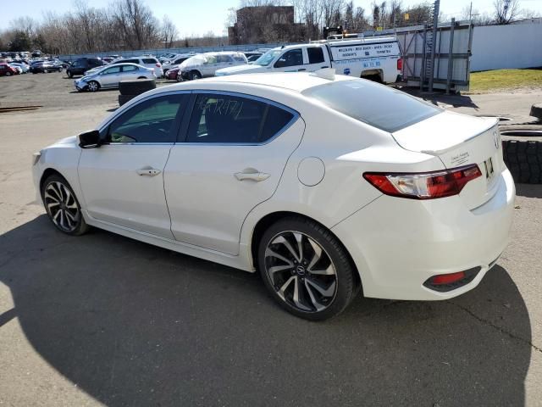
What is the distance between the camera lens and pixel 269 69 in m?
16.4

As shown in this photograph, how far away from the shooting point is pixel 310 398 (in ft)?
7.86

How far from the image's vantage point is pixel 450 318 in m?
3.01

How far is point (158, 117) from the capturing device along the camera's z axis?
3.85 meters

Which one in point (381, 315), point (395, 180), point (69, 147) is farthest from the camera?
point (69, 147)

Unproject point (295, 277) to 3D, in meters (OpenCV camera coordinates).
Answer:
(0.17, 0.52, 3.09)

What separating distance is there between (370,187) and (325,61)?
15.7m

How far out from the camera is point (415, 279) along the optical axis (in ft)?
8.47

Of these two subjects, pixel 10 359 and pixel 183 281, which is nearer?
pixel 10 359

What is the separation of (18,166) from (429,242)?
8.18 meters

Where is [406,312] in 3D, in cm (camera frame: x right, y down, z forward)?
(97, 77, 311)

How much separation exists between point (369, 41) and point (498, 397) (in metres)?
17.5

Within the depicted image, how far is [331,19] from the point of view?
7569 cm

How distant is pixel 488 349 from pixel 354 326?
2.69 feet

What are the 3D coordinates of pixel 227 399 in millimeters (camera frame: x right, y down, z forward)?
(-241, 1085, 2422)

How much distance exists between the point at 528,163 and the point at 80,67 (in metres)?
43.8

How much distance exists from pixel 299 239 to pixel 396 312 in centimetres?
91

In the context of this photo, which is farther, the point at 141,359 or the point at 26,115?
the point at 26,115

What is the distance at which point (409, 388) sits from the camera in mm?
2414

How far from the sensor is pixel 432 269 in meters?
2.53

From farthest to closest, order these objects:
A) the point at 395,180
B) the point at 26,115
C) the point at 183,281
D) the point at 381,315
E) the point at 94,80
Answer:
the point at 94,80
the point at 26,115
the point at 183,281
the point at 381,315
the point at 395,180

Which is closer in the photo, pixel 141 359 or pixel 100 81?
pixel 141 359

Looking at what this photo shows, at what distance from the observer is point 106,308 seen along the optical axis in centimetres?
341
